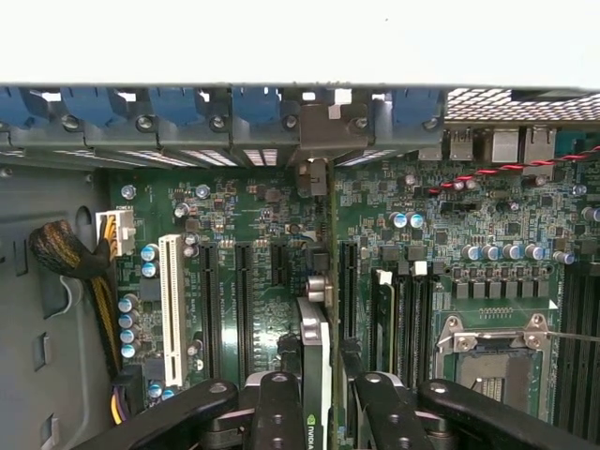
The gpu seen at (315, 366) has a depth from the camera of 0.14 m.
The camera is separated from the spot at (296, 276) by 0.22 m.
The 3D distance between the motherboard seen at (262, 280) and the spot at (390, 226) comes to 0.08 m.
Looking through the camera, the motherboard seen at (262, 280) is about 0.22 m away.
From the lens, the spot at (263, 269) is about 0.22 m away.
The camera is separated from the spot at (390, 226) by 0.22 m.
